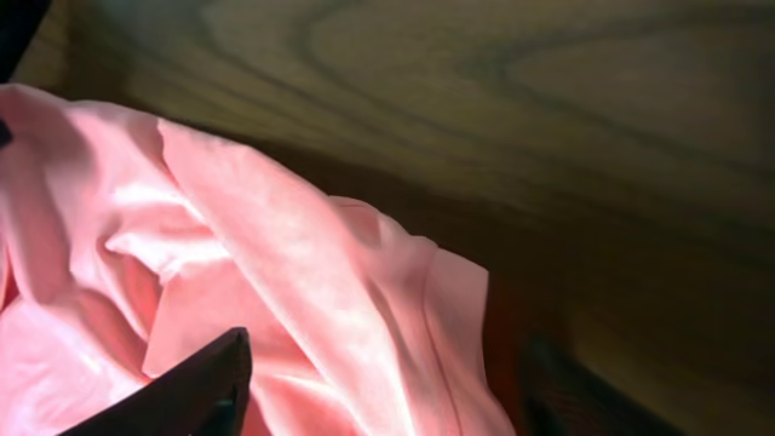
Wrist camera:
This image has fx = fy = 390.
Q: Compute the lateral displacement of the pink cloth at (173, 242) from the center of the fingertips. Use a full sentence.
A: Laterally, the pink cloth lies away from the gripper tips by 10.7 cm to the left.
Q: Measured only along the gripper's pointing direction, how far away from the fingertips is the pink cloth? Use a full sentence.
A: In the gripper's forward direction, the gap from the tips to the pink cloth measures 10.3 cm.
